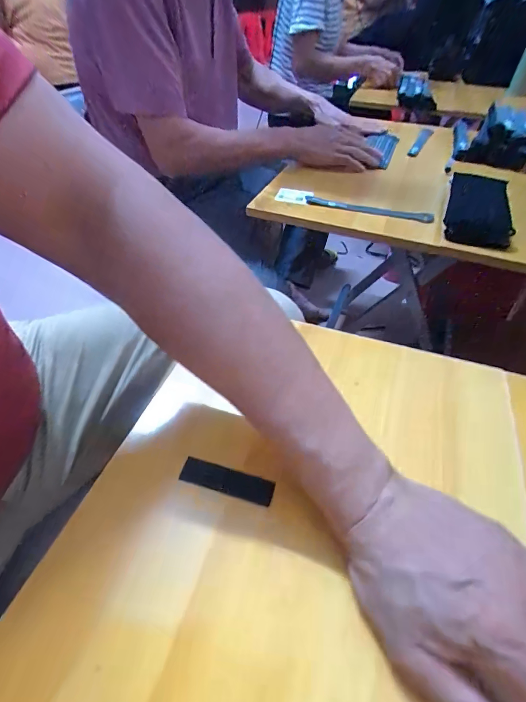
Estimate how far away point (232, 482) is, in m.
0.257
